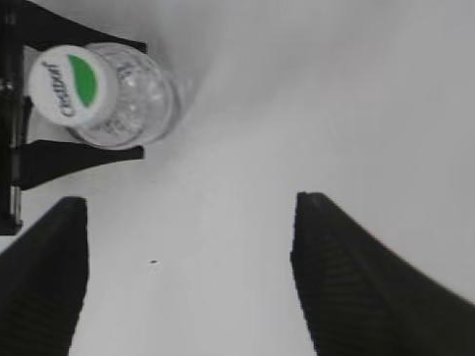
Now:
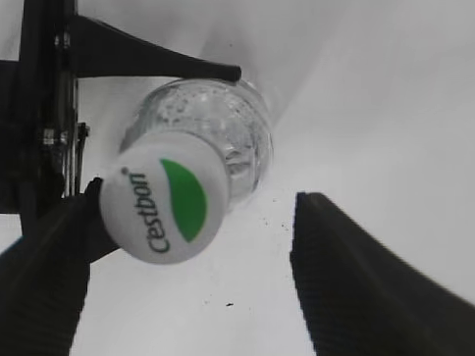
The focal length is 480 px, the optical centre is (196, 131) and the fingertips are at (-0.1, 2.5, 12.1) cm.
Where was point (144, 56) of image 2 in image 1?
[70, 30]
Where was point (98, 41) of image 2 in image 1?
[38, 20]
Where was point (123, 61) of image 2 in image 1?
[57, 35]
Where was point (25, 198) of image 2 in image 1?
out of view
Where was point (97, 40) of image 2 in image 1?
[38, 19]
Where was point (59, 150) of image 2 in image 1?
[6, 100]
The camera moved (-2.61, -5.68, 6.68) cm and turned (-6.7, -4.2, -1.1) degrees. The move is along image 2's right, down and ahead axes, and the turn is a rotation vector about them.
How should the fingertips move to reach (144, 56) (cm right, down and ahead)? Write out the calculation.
Match in image 1: (70, 30)
Lens distortion: small
With the camera's turn undone = (70, 30) rotated by (6.7, 4.2, 1.1) degrees = (106, -30)
Shift in y = -30 - 56 = -86 px
Pixels from centre = -30 - 131 = -161 px
Depth = (focal length * move down - pixels from centre * move ahead) / shift = (480 * (-5.68) - (-161) * 6.68) / (-86) = (-2726.4 - (-1075.48)) / (-86) = -1650.92 / (-86) = 19.2 cm
Right of the camera = (x - centre x) * depth / focal length = (144 - 196) * 19.2 / 480 = -2.1 cm
Down from the camera = (y - centre y) * depth / focal length = (56 - 131) * 19.2 / 480 = -3.0 cm
From the fingertips = (right, down, depth) - fingertips = (-2.1, -3.0, 19.2) - (-0.1, 2.5, 12.1) = (-2.0, -5.5, 7.1) cm
If I closed now, would that point be between the fingertips? no
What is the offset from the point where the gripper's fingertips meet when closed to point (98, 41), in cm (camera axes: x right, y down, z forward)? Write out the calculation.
Match in image 1: (38, 20)
Lens distortion: small
With the camera's turn undone = (38, 20) rotated by (6.7, 4.2, 1.1) degrees = (74, -41)
Shift in y = -41 - 41 = -82 px
Pixels from centre = -41 - 131 = -172 px
Depth = (focal length * move down - pixels from centre * move ahead) / shift = (480 * (-5.68) - (-172) * 6.68) / (-82) = (-2726.4 - (-1148.96)) / (-82) = -1577.44 / (-82) = 19.2 cm
Right of the camera = (x - centre x) * depth / focal length = (98 - 196) * 19.2 / 480 = -3.9 cm
Down from the camera = (y - centre y) * depth / focal length = (41 - 131) * 19.2 / 480 = -3.6 cm
From the fingertips = (right, down, depth) - fingertips = (-3.9, -3.6, 19.2) - (-0.1, 2.5, 12.1) = (-3.8, -6.1, 7.1) cm
If I closed now, would that point be between the fingertips? no
